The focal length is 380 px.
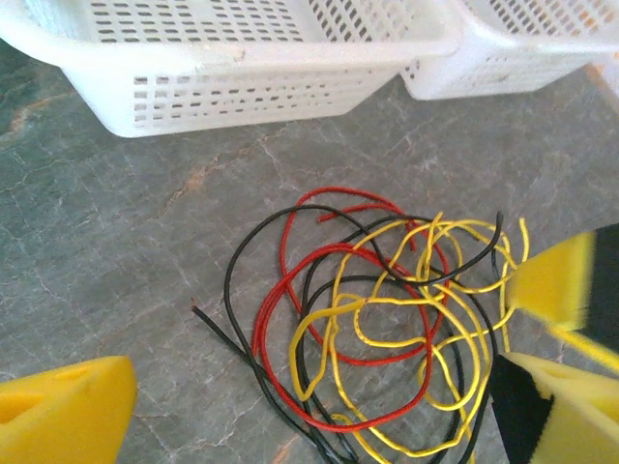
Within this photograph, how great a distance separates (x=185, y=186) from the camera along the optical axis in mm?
257

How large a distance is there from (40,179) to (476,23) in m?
0.301

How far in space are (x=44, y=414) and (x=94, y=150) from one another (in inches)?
8.62

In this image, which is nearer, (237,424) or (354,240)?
(237,424)

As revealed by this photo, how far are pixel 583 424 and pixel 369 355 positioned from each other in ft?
0.632

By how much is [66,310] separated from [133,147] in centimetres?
11.4

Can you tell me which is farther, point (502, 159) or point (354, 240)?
point (502, 159)

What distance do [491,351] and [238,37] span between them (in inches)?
12.73

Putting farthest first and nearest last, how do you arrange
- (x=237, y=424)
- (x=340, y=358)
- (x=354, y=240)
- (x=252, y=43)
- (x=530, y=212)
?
(x=530, y=212), (x=354, y=240), (x=340, y=358), (x=237, y=424), (x=252, y=43)

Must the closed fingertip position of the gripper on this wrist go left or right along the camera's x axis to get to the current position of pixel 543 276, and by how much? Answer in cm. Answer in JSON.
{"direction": "right", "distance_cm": 8.7}

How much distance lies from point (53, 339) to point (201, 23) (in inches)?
10.38

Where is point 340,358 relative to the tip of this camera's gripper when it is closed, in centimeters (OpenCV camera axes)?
(2.1, 4.4, 14.4)

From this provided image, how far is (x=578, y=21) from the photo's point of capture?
406 mm

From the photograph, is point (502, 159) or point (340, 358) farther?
point (502, 159)

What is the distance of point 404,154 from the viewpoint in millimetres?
337

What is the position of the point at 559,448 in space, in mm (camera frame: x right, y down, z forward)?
(46, 39, 68)

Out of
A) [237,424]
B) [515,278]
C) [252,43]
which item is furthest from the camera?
[237,424]

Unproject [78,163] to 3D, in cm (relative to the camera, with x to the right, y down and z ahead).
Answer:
(-14.3, -4.4, 23.9)

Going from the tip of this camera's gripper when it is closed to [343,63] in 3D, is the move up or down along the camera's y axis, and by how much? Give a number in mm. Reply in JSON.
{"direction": "up", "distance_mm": 124}

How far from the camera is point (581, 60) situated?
1.194 feet

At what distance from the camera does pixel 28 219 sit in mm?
216

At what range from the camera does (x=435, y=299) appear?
26.5cm

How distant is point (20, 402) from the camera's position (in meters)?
0.073

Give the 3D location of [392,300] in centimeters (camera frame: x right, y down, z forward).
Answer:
(5.7, 4.4, 24.6)

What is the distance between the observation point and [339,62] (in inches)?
7.82

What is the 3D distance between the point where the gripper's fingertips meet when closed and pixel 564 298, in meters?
0.093

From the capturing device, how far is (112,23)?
0.286 m
